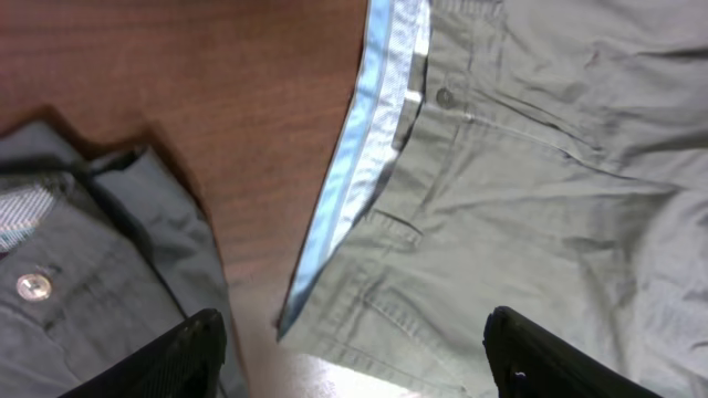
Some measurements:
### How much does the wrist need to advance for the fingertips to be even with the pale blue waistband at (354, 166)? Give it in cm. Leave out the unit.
20.3

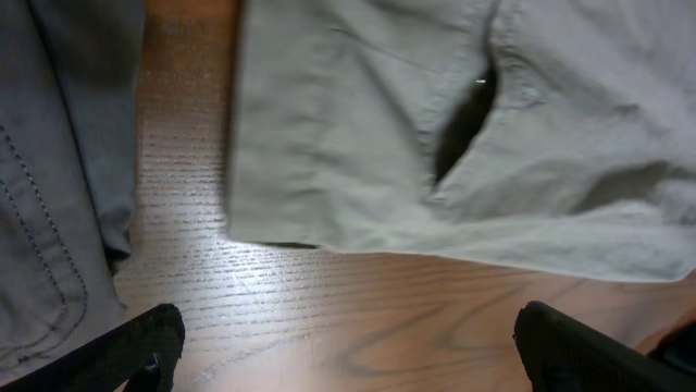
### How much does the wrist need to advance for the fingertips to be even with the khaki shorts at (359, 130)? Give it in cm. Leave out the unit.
11.8

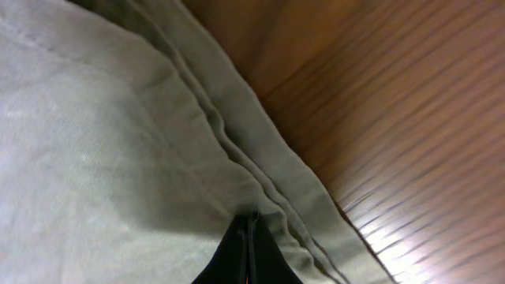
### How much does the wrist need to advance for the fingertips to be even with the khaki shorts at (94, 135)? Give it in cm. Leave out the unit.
1.5

